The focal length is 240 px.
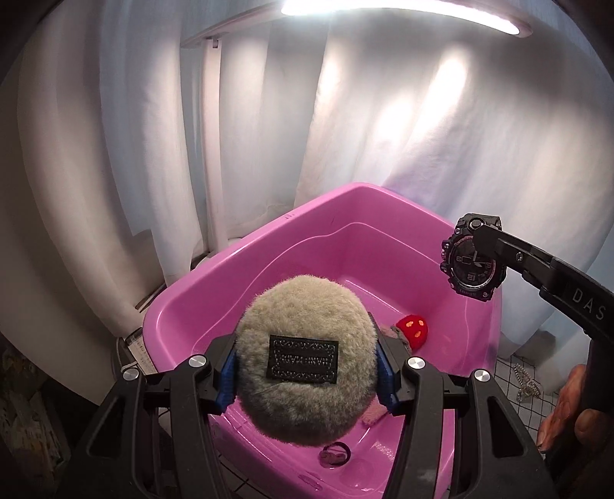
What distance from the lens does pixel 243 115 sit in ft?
0.93

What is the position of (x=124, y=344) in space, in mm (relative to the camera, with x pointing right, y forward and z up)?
(-311, 290, -147)

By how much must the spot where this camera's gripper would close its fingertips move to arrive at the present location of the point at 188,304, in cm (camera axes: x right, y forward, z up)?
(-10.1, 4.8, -0.5)

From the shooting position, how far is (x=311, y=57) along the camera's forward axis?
0.885 ft

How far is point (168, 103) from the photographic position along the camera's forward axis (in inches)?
7.37

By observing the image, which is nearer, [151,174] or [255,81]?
[151,174]

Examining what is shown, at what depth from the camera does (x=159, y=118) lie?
0.19m

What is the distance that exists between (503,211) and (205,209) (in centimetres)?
47.8

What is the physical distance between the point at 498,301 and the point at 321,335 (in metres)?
0.23

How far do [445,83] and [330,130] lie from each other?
196mm

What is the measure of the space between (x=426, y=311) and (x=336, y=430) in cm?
35.9

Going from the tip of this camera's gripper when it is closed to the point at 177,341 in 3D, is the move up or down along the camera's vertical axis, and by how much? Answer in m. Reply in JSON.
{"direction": "down", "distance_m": 0.035}

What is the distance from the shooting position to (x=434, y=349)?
0.29 meters

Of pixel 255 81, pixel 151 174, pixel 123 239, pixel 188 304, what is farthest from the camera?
pixel 123 239

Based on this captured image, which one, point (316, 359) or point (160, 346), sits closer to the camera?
point (316, 359)

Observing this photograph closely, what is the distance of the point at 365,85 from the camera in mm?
289

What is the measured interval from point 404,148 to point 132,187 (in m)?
0.39

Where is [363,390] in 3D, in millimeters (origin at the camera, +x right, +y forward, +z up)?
(21, 78, -51)

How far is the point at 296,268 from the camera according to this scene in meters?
0.31

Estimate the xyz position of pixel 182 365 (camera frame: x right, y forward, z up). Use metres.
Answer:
(-0.046, 0.071, -0.040)

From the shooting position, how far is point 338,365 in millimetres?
77

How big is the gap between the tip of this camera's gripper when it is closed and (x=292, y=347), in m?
0.05

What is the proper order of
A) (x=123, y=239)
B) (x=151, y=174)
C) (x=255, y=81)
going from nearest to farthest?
(x=151, y=174) < (x=255, y=81) < (x=123, y=239)

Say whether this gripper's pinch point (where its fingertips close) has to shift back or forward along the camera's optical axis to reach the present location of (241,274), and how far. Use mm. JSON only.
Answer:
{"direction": "forward", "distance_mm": 95}

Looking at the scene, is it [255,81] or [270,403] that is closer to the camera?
[270,403]

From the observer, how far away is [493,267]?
129 millimetres

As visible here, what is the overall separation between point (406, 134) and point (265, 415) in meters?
0.35
